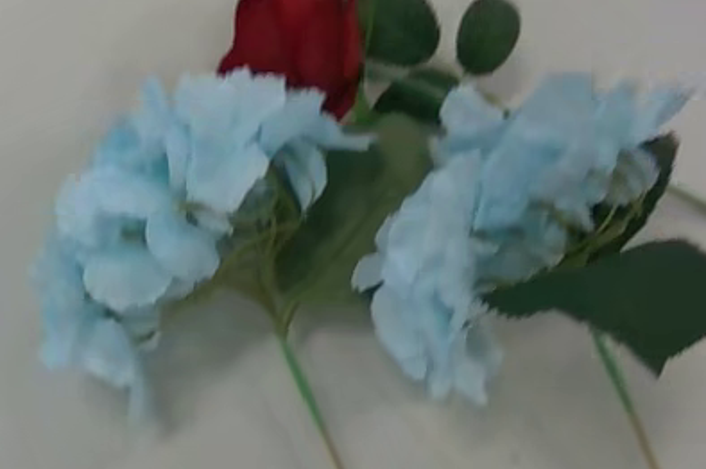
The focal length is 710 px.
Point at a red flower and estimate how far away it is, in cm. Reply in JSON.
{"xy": [307, 25], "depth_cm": 31.2}
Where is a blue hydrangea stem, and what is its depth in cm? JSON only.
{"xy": [292, 358], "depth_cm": 33.2}
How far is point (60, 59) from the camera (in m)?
0.35
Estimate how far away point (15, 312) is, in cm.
31.4
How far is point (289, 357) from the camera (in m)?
0.33
